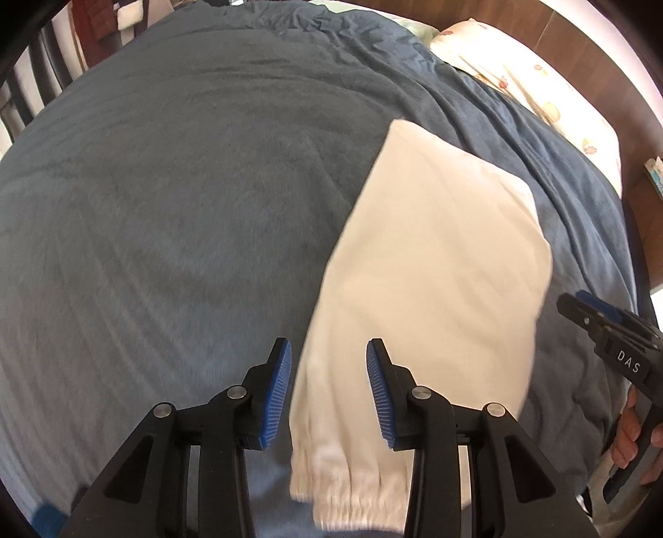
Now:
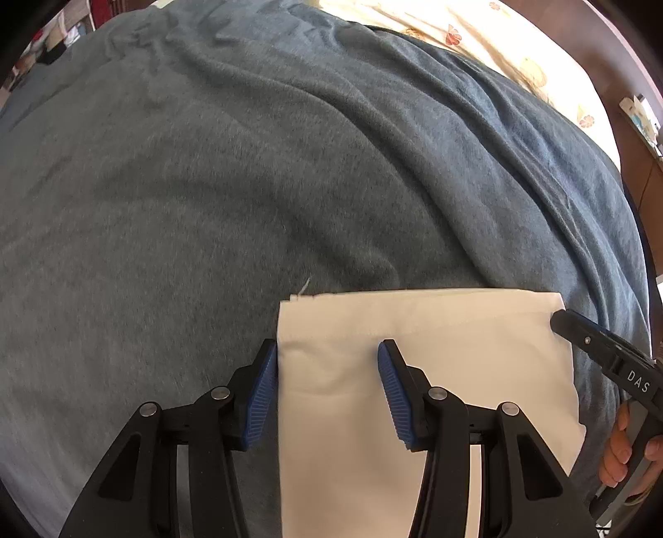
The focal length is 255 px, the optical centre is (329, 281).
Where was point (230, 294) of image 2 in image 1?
[376, 115]
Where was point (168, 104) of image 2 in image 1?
[353, 65]
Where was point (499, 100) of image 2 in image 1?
[517, 119]
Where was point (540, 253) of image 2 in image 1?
[515, 171]
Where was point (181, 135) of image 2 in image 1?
[362, 76]
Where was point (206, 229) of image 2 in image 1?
[371, 101]
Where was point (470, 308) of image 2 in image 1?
[464, 153]
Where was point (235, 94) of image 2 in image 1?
[386, 73]
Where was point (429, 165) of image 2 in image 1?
[458, 117]
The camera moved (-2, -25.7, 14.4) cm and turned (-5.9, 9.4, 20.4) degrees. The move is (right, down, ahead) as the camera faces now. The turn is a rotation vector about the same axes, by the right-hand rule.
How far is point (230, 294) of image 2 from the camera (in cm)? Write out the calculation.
Match in image 1: (376, 115)
Lens distortion: too large to triangulate
Estimated depth ≈ 11.7 cm
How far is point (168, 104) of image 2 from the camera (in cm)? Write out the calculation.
Match in image 1: (353, 65)
Lens distortion: too large to triangulate
Estimated depth ≈ 14.0 cm
